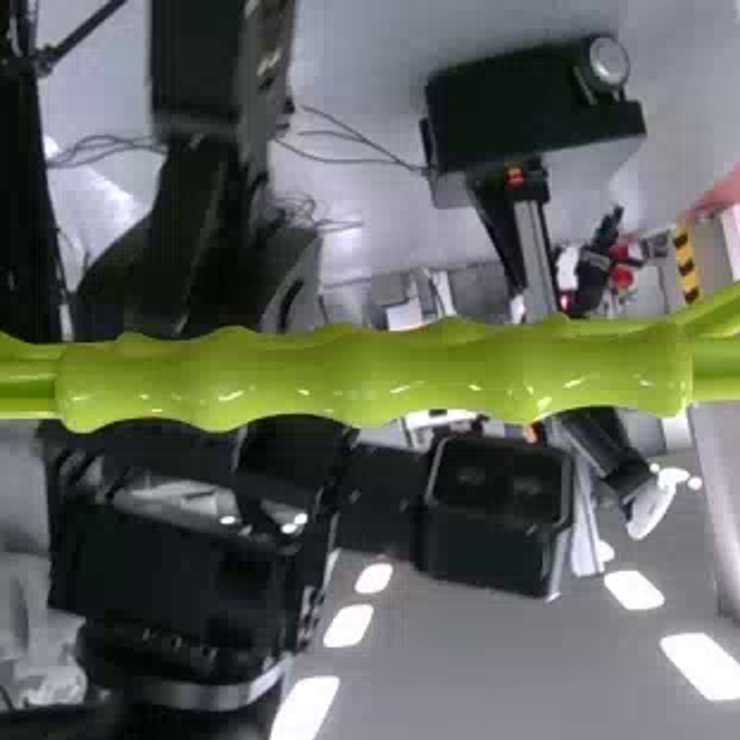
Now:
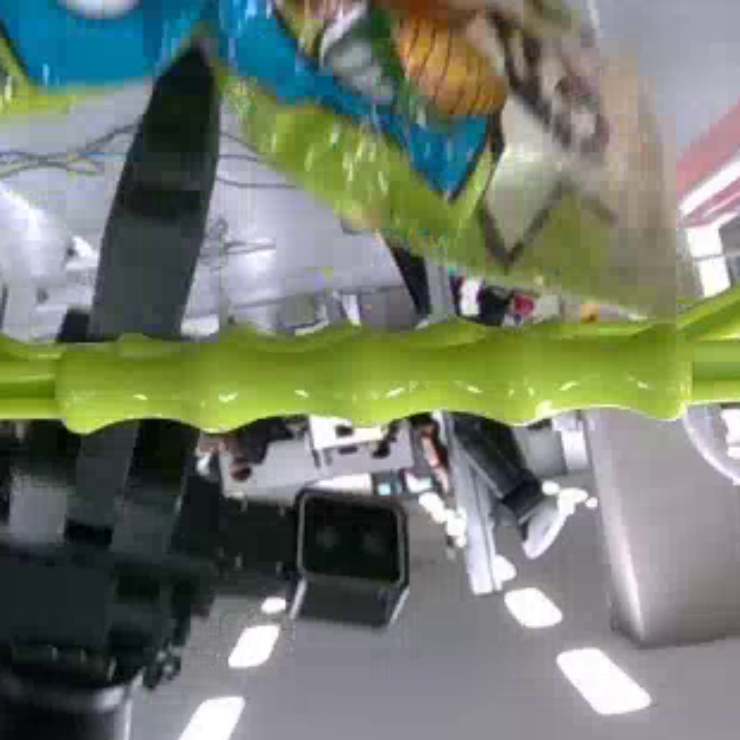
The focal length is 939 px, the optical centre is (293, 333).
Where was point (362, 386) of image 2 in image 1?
moved
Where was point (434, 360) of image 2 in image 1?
moved
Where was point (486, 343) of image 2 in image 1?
moved
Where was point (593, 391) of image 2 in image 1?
moved
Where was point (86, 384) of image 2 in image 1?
moved
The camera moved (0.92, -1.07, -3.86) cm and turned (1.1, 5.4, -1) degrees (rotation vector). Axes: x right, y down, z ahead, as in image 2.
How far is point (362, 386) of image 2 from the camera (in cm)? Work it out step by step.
Match in image 1: it moved, so can't triangulate
Depth: about 14.7 cm
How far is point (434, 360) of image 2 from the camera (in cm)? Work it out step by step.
Match in image 1: it moved, so can't triangulate
Depth: about 14.9 cm
